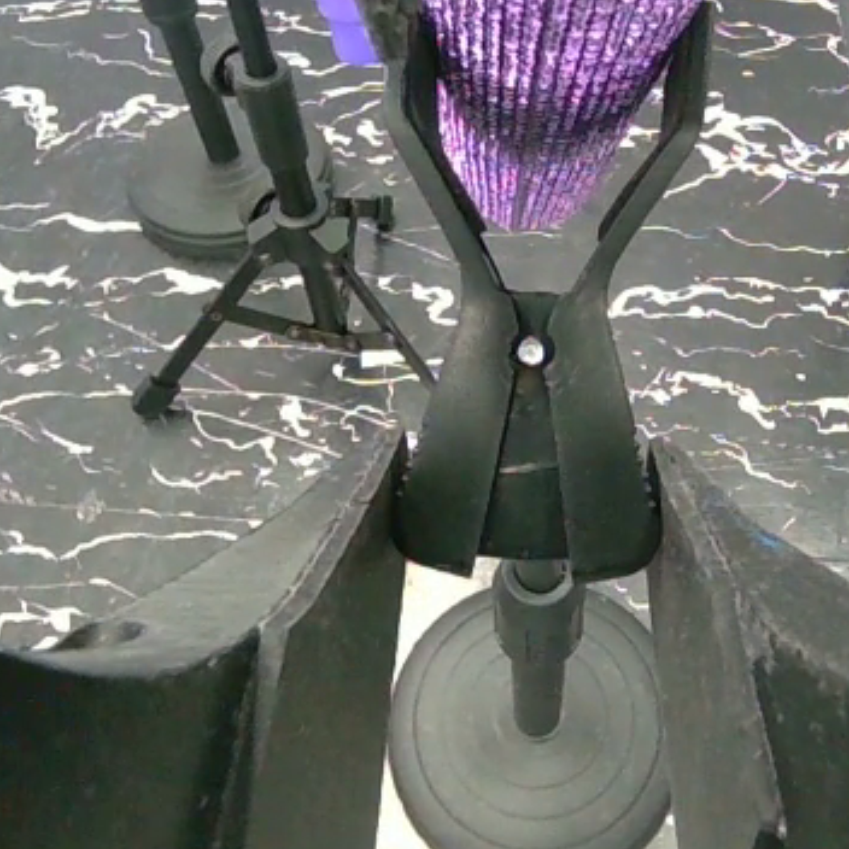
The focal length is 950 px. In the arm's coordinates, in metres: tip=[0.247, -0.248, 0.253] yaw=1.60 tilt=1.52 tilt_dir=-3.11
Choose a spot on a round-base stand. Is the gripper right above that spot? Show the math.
Round-base stand: at (534, 818)
Where the gripper would land: (527, 458)
Offset right in the image ≈ 0.000 m
Offset up in the image ≈ -0.008 m
Image right, in the arm's axes = (cos(yaw), sin(yaw)) = (cos(1.60), sin(1.60)) = (-0.029, 1.000)
Image up, in the arm's axes = (-sin(yaw), cos(yaw)) = (-1.000, -0.029)
Move = offset right × image right + offset up × image up = 0.000 × (-0.029, 1.000) + (-0.008) × (-1.000, -0.029) = (0.008, 0.000) m
Target = tip + move = (0.247, -0.248) + (0.008, 0.000) = (0.255, -0.248) m
Length of the move = √(0.008² + 0.000²) = 0.008 m
Lined up (within 0.02 m)? 0.008 < 0.02, so yes
